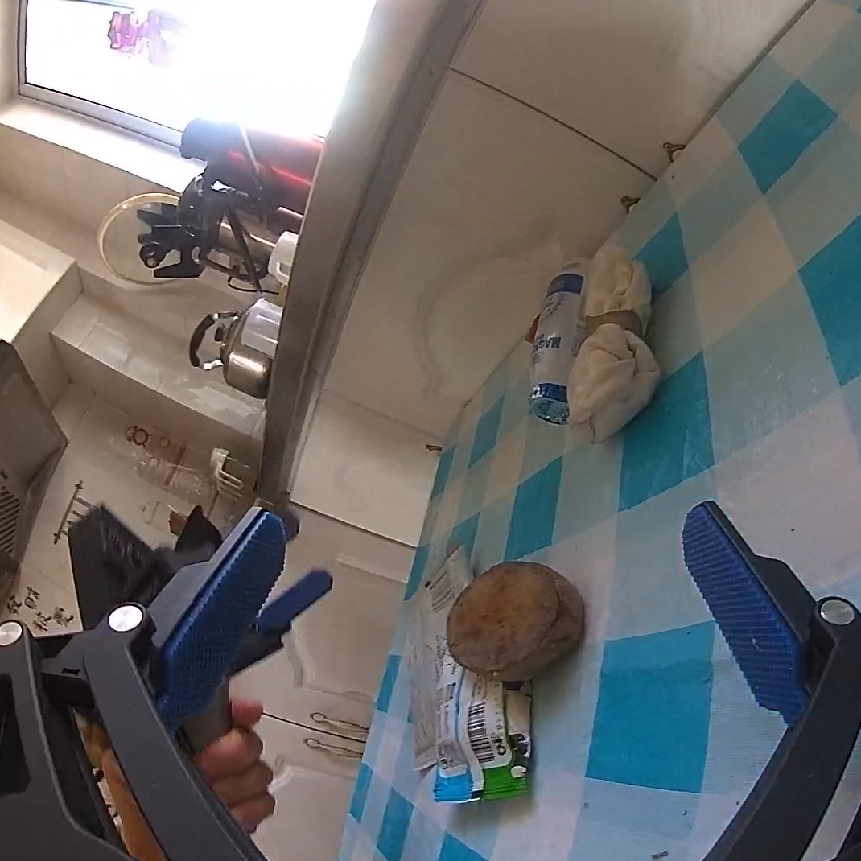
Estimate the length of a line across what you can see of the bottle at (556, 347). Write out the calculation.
Physical size ≈ 9.4 cm
Opposite edges: (547, 423), (567, 266)
Apparent size = sqrt((567 - 547)^2 + (423 - 266)^2) = 158 px
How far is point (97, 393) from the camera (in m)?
1.204
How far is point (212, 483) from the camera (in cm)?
129.4
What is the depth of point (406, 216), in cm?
37.9
